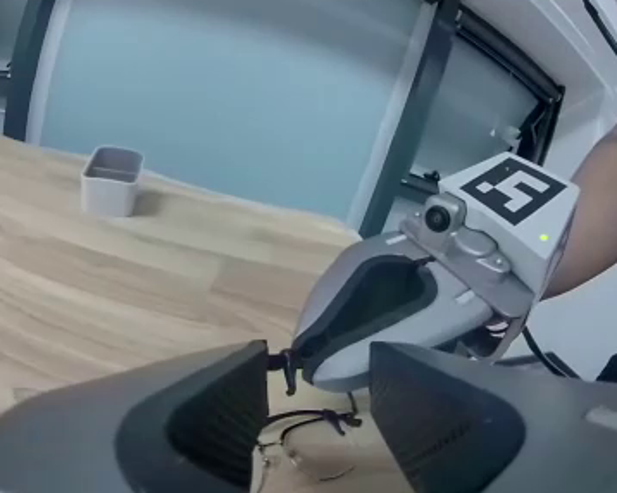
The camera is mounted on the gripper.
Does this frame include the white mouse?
No
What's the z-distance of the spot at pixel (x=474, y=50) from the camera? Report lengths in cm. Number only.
96.4
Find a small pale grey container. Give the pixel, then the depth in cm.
(x=112, y=183), 35.0 centimeters
